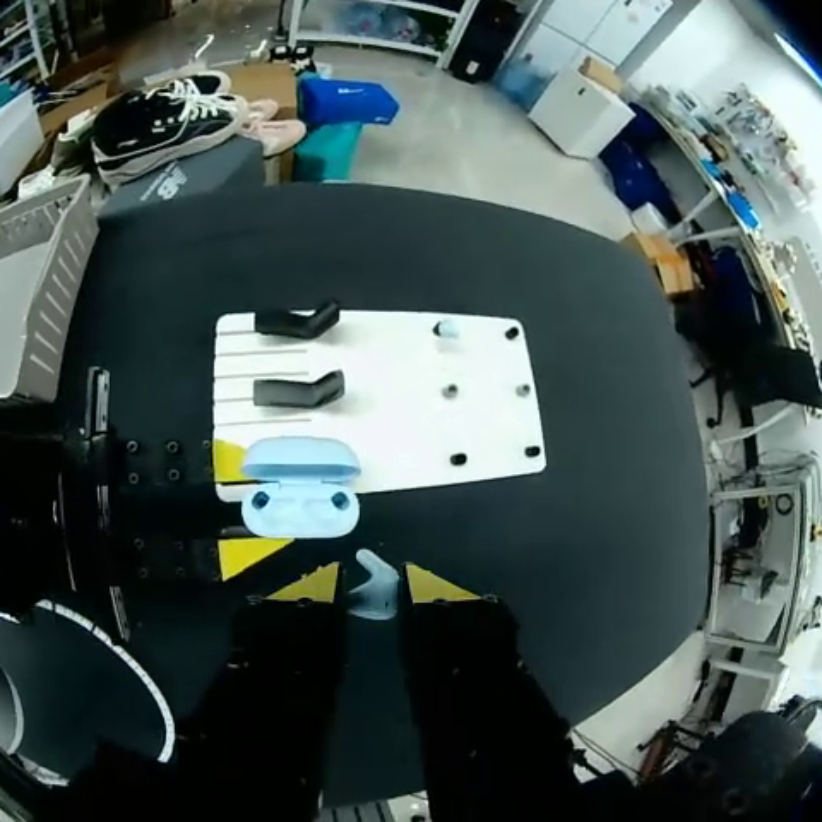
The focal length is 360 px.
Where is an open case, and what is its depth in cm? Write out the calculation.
Pixel: (298, 487)
Opposite edges: (254, 487), (346, 487)
Size in pixels = 346 − 254 = 92 px
True size ≈ 3.9 cm
Depth = focal length × true size ÷ size in pixels = 360 × 3.9 ÷ 92 = 15.3 cm
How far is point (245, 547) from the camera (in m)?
0.145
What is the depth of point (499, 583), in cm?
30.6
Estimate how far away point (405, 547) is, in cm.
29.3
